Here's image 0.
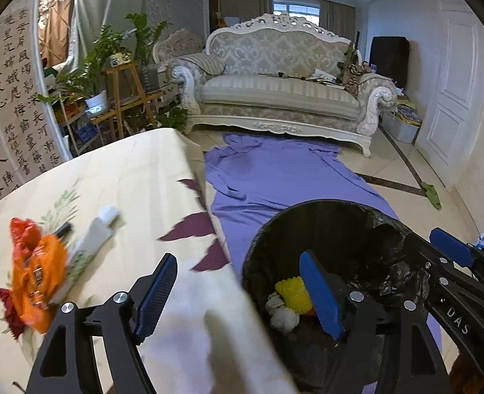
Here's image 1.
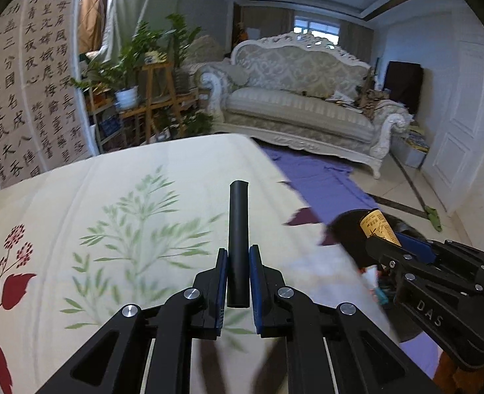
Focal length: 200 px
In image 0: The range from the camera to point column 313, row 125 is 1.45 m.
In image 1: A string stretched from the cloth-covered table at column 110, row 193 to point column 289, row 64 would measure 2.17 m.
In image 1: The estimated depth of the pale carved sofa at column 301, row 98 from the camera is 1.47 m.
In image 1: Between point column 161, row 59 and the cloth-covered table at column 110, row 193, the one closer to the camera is the cloth-covered table at column 110, row 193.
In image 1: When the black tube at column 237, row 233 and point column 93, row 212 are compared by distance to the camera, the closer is the black tube at column 237, row 233.
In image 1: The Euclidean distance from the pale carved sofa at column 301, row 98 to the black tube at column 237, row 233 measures 1.65 m.
